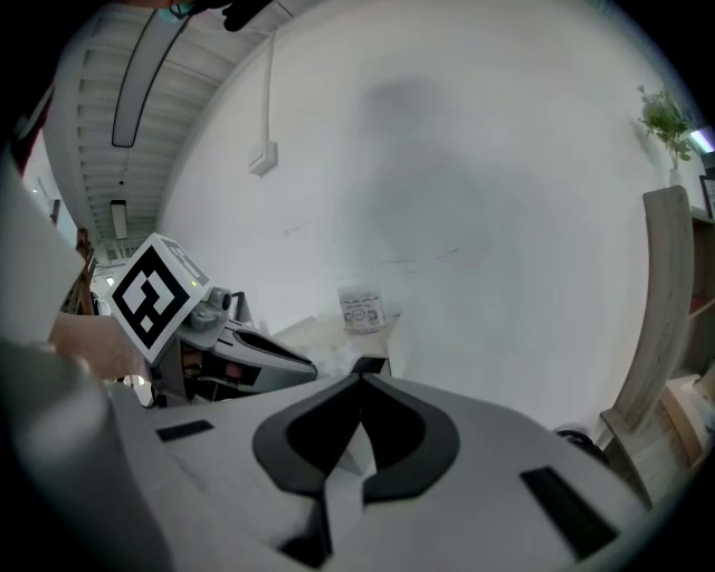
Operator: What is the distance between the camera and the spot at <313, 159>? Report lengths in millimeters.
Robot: 352 mm
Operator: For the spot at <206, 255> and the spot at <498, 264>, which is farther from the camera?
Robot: the spot at <206, 255>
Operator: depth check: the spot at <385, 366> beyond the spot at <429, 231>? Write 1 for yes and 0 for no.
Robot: 0
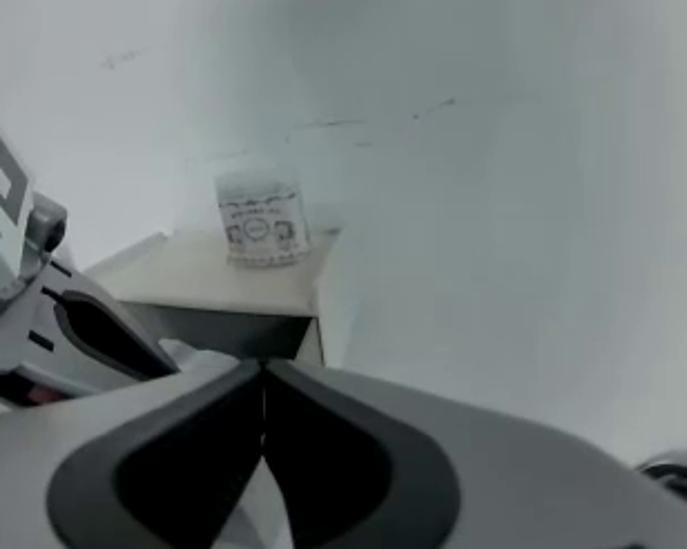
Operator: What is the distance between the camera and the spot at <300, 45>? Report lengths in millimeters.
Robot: 272 mm
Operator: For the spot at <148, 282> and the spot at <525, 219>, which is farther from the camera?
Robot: the spot at <525, 219>
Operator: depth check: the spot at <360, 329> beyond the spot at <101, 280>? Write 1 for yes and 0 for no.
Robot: 1
